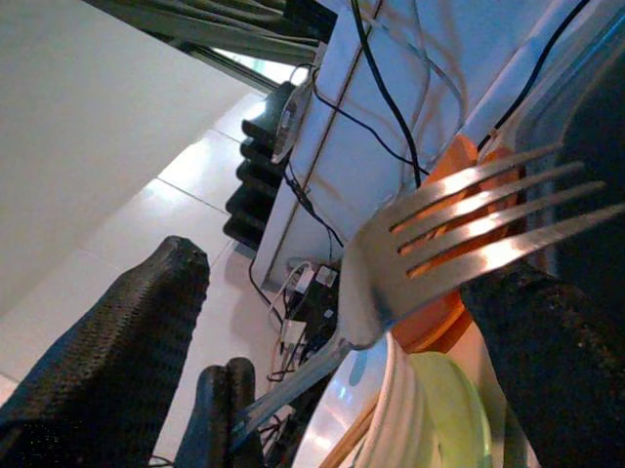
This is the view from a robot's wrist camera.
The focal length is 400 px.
the spot at [520, 350] depth value:
3 inches
3D dist the spot at [473, 439] to the spot at [357, 236]:
6 inches
the fork located at [498, 254] compared to the spot at [358, 58], nearer:
the fork located at [498, 254]
distance from camera to the spot at [521, 372]:
3 inches
the spot at [496, 95]/the spot at [473, 439] farther from lens:
the spot at [496, 95]
real distance the spot at [521, 372] to the fork located at [498, 254]:
1 inch
